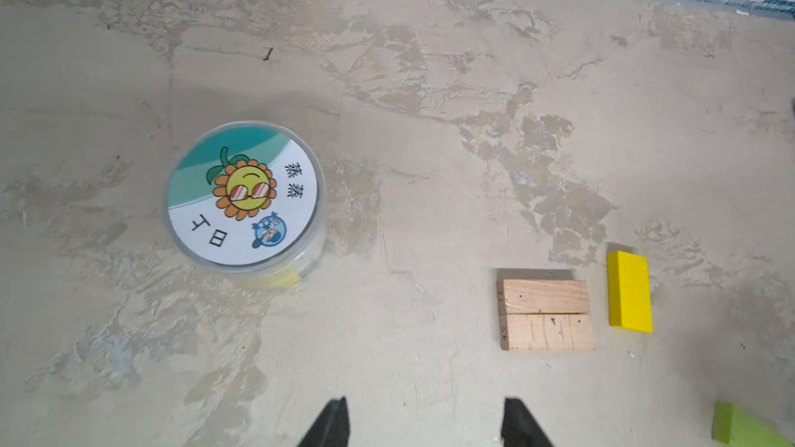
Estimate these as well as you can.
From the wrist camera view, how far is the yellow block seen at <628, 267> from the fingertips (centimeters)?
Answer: About 28.5 centimeters.
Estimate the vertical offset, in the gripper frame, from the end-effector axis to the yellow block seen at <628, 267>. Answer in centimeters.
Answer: Down: 11.6 centimeters.
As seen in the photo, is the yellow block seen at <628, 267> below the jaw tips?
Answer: No.
